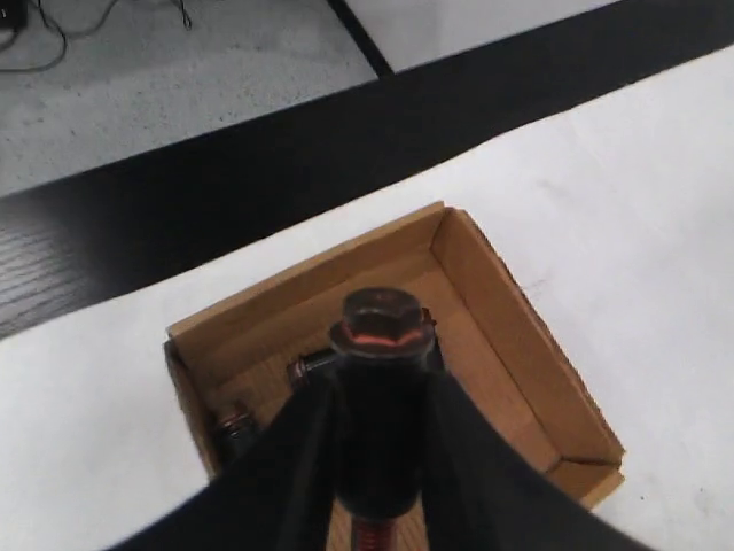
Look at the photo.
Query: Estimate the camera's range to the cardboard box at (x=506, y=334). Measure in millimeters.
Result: about 293 mm
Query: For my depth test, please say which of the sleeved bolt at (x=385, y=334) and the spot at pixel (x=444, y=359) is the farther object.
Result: the spot at pixel (x=444, y=359)
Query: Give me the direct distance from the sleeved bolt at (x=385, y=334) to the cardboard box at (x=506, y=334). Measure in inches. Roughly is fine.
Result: about 8 in
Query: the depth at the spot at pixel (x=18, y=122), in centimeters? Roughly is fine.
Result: about 104 cm
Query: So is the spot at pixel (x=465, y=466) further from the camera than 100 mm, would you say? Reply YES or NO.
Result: NO
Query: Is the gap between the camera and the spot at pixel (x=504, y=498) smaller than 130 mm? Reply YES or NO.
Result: YES
